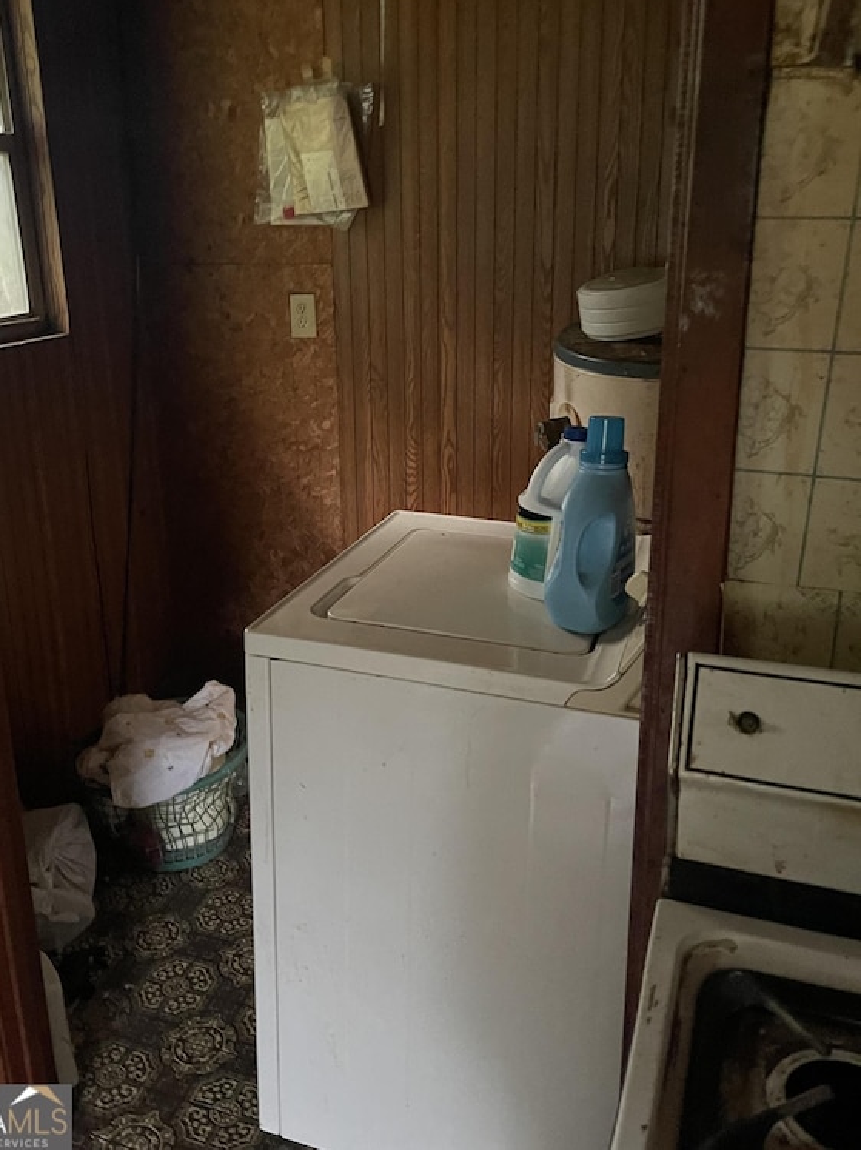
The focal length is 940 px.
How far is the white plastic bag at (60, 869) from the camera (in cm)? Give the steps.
Edge pixels: (54, 806), (71, 944)
Real size ≈ 28.6 cm
Size in the image = √((71 − 54)² + (944 − 806)²) = 139 px
Depth = focal length × real size / size in the image = 940 × 28.6 / 139 = 193.4 cm
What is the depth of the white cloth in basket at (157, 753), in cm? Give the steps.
Edge pixels: (84, 750), (229, 750)
Real size ≈ 32.5 cm
Size in the image = 229 − 84 = 145 px
Depth = focal length × real size / size in the image = 940 × 32.5 / 145 = 210.7 cm
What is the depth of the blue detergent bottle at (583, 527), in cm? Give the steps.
Edge pixels: (615, 417), (579, 636)
Real size ≈ 28.8 cm
Size in the image = √((615 − 579)² + (636 − 417)²) = 222 px
Depth = focal length × real size / size in the image = 940 × 28.8 / 222 = 121.9 cm
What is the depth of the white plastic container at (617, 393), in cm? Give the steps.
Edge pixels: (652, 338), (641, 527)
Real size ≈ 32.0 cm
Size in the image = √((652 − 641)² + (527 − 338)²) = 189 px
Depth = focal length × real size / size in the image = 940 × 32.0 / 189 = 159.2 cm
